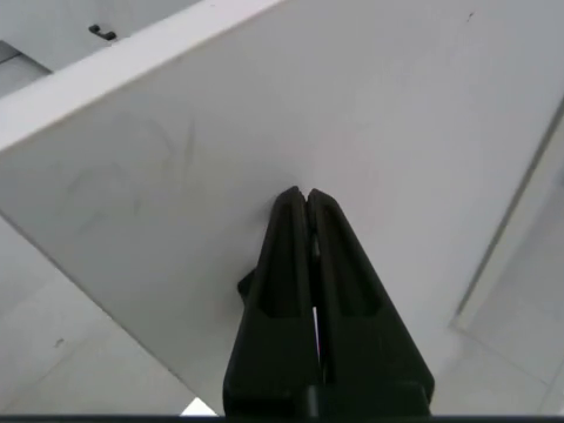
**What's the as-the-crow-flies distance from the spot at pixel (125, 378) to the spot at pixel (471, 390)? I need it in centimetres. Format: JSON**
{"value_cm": 67.0}

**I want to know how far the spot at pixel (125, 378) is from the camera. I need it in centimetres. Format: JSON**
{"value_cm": 75.4}

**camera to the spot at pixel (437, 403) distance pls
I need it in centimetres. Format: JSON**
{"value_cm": 69.6}

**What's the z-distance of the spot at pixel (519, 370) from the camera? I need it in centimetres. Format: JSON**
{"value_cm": 71.8}

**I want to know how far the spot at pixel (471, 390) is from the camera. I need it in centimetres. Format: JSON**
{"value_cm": 70.4}

